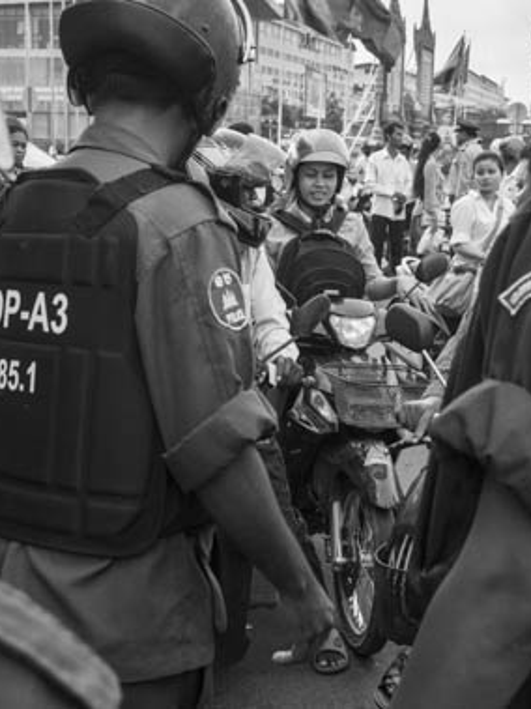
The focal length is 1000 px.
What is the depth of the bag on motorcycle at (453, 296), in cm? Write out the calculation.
Edge pixels: (429, 292), (474, 292)
Real size ≈ 22.6 cm
Apparent size = 474 - 429 = 45 px
Distance from the camera = focal length * real size / apparent size = 1000 * 22.6 / 45 = 502.2 cm
